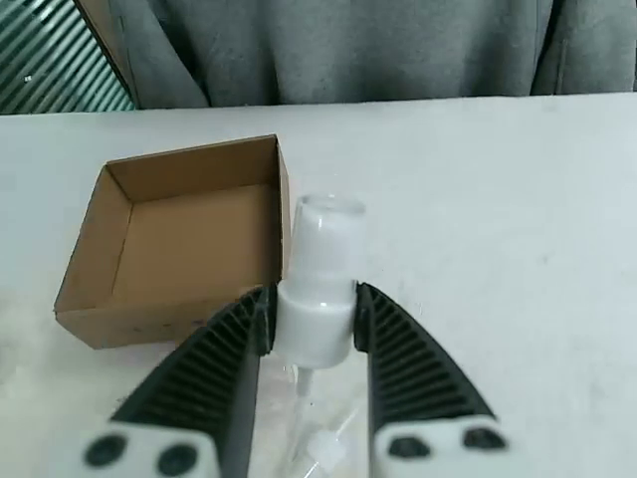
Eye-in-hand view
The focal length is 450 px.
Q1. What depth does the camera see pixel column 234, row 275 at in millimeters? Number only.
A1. 390

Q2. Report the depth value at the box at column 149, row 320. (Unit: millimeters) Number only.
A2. 327

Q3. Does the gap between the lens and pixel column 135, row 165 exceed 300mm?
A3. Yes.

